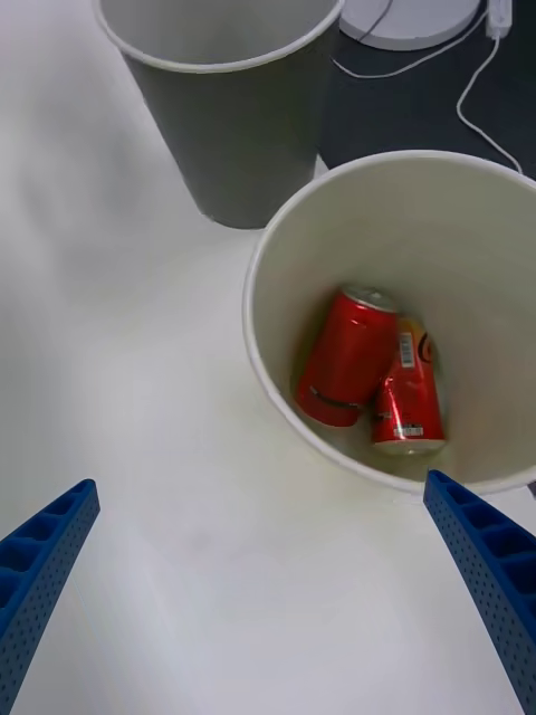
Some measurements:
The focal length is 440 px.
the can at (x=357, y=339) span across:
6.7 cm.
